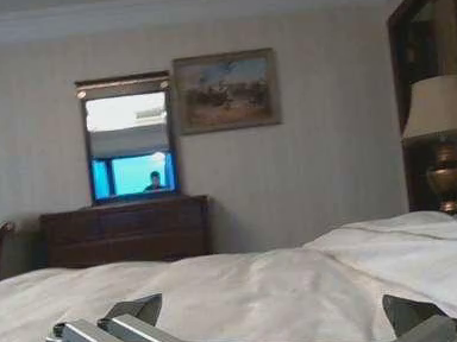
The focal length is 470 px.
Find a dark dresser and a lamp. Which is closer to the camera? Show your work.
Dark dresser: at (168, 228), depth ~ 318.3 cm
Lamp: at (443, 115), depth ~ 229.7 cm
Compare the depths: 229.7 < 318.3
Answer: lamp
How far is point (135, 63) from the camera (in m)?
3.675
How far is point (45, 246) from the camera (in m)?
3.184
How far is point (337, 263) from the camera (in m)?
1.208
